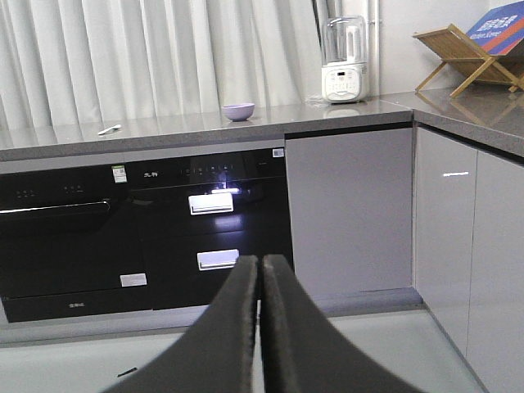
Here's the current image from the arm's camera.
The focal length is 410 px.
1. What length does the white blender at pixel (344, 61) have? No need to be exact.
Best guess, 1 ft.
2. Could you tell me whether the white blender at pixel (344, 61) would fit into a gap 0.4 ft wide? Write 1 for yes and 0 for no.
0
3. distance from the white blender at pixel (344, 61) to the black drawers at pixel (213, 229)? No need to be exact.
Straight line: 3 ft.
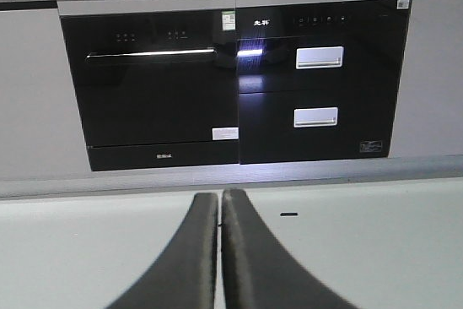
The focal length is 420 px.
4. Could you tell me whether the black oven at pixel (154, 89) would fit into a gap 0.86 ft wide? Write 1 for yes and 0 for no.
0
